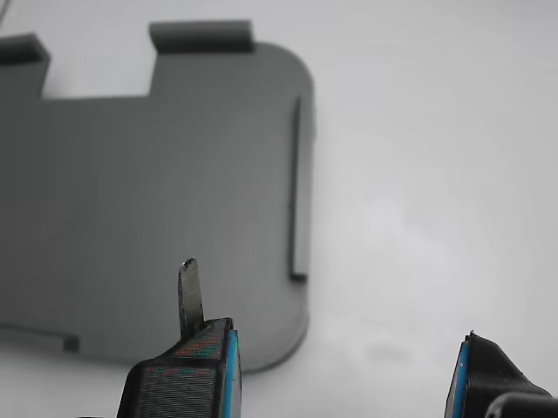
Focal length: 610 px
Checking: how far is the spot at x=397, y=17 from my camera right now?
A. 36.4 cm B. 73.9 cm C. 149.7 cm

A. 36.4 cm

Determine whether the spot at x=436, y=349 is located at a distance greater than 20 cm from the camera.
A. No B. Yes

B. Yes

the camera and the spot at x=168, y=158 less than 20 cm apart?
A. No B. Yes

A. No

